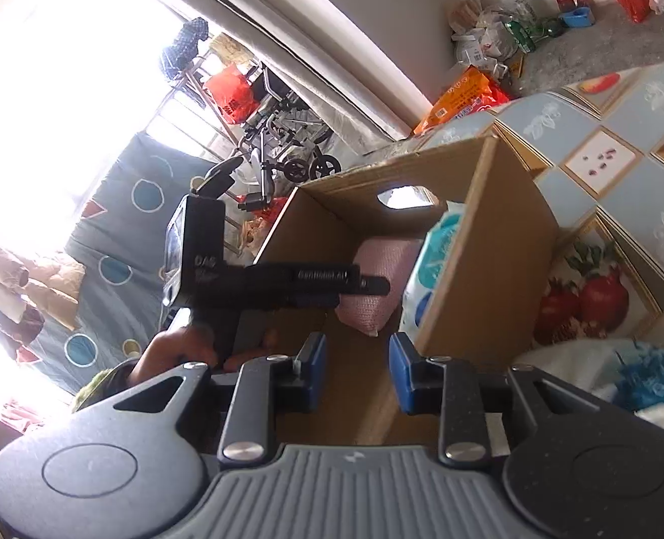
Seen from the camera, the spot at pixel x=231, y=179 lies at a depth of 6.9 feet.
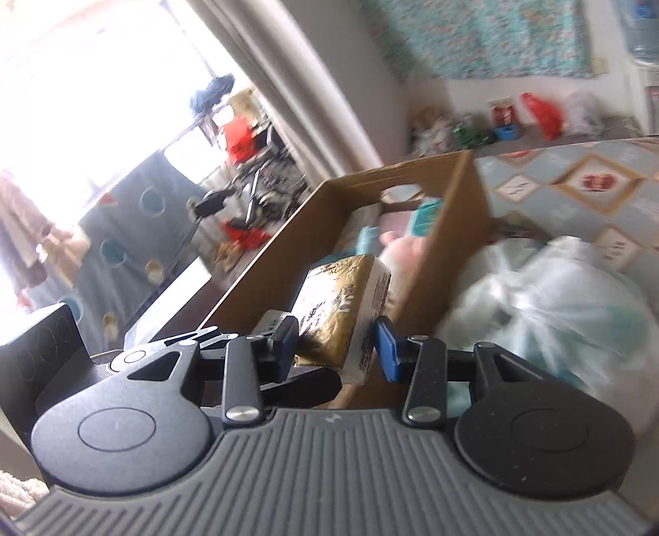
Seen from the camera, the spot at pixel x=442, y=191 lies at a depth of 1.6 feet.
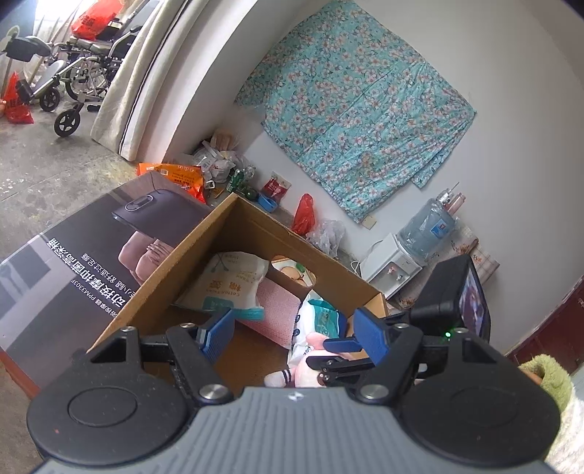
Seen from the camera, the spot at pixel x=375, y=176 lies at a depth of 5.8 feet.
